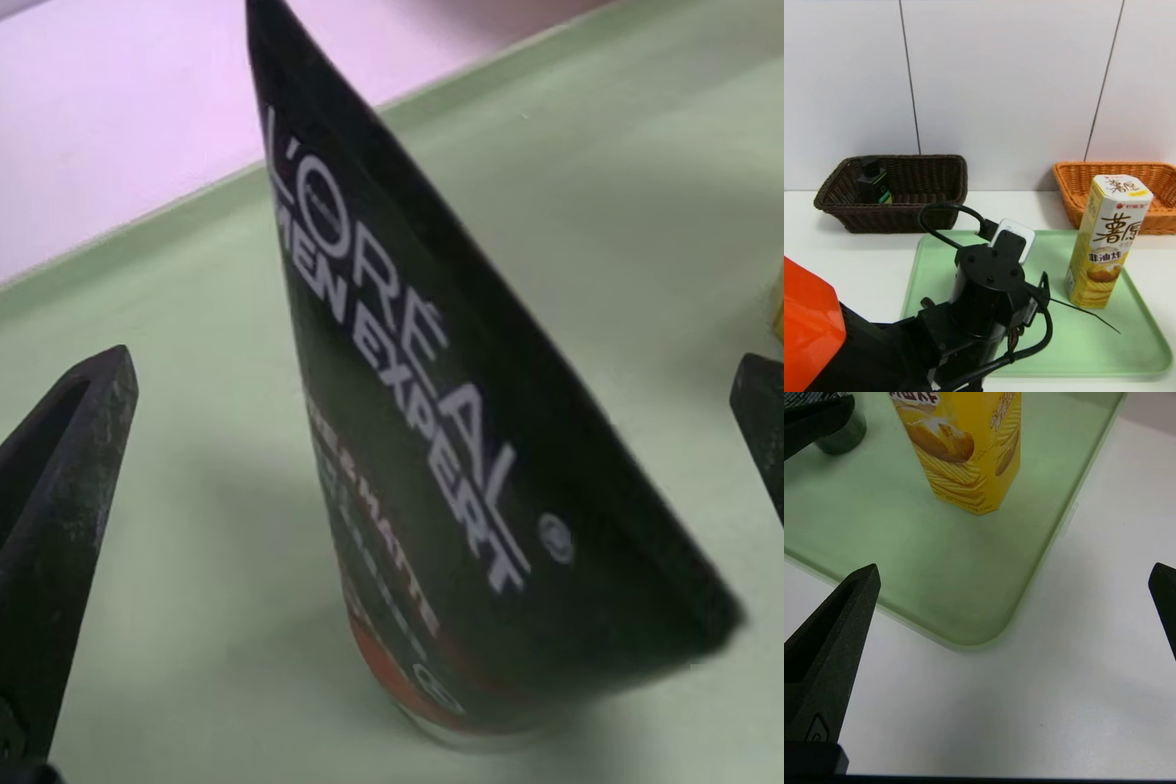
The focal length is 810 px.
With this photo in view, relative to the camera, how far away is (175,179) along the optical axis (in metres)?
0.27

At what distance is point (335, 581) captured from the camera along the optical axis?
0.595ft

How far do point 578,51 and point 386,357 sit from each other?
223mm

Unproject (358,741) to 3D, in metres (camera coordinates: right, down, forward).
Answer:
(-0.007, 0.071, 0.163)

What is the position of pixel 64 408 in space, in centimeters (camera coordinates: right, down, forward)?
(-4.3, 0.2, 10.3)

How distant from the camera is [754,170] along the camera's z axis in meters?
0.23

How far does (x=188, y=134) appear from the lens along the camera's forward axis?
0.28m

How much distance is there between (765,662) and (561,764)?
0.05 meters

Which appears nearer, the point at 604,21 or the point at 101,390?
the point at 101,390

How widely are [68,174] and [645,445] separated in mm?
212

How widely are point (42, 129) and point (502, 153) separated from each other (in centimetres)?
17.1

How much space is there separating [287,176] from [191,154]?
0.21 metres

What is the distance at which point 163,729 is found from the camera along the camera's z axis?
0.17m

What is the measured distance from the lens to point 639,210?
0.23 meters

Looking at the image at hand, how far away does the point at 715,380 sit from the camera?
0.20 metres

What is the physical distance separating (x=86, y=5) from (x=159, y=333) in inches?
7.58

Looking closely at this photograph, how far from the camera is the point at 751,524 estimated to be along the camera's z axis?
0.18 meters

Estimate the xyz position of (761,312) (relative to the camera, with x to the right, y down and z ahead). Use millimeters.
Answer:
(93, -20, 205)

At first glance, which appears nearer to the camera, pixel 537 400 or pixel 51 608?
pixel 537 400

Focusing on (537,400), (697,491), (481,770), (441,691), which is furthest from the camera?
(697,491)

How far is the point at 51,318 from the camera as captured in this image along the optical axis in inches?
9.30

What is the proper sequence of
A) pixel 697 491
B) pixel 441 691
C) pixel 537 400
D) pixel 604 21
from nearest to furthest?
pixel 537 400
pixel 441 691
pixel 697 491
pixel 604 21

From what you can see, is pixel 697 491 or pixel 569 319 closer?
pixel 697 491
